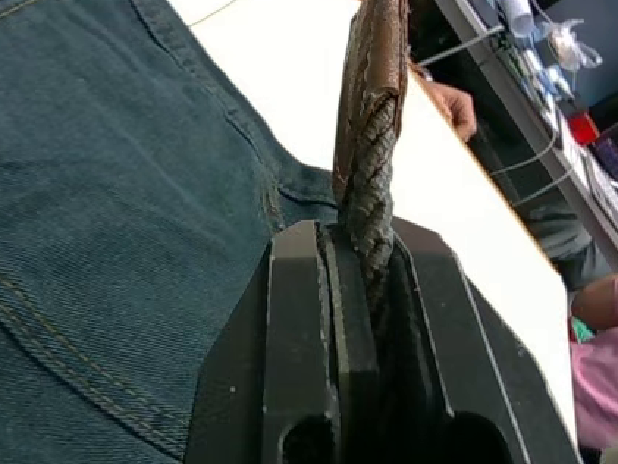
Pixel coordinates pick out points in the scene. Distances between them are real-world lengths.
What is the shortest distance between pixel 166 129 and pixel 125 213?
5.3 cm

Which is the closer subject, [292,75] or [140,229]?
[140,229]

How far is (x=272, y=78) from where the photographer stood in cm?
35.0

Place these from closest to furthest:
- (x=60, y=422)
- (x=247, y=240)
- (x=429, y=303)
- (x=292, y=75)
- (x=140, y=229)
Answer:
(x=429, y=303) < (x=60, y=422) < (x=140, y=229) < (x=247, y=240) < (x=292, y=75)

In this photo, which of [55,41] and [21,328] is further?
[55,41]

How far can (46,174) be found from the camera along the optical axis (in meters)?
0.19

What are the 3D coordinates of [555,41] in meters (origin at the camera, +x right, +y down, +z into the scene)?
(0.561, -0.433, 1.287)

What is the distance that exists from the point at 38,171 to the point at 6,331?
0.06 m

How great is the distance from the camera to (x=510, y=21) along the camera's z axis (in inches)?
46.69

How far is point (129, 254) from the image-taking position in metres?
0.20

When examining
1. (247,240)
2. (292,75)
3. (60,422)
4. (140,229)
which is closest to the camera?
(60,422)

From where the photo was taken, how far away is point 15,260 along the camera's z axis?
172 mm

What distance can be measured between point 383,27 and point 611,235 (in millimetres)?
1256

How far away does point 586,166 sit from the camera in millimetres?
1242

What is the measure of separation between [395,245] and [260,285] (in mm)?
18

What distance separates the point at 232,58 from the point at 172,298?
0.17 metres

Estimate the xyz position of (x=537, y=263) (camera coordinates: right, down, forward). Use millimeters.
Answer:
(227, 31, 570)

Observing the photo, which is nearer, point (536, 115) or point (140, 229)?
point (140, 229)

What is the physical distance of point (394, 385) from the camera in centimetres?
6.6

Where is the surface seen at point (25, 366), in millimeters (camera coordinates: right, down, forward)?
(-78, 37, 162)

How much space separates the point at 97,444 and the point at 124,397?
1.7cm

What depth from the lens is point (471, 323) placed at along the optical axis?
0.213ft

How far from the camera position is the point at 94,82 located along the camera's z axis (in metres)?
0.23
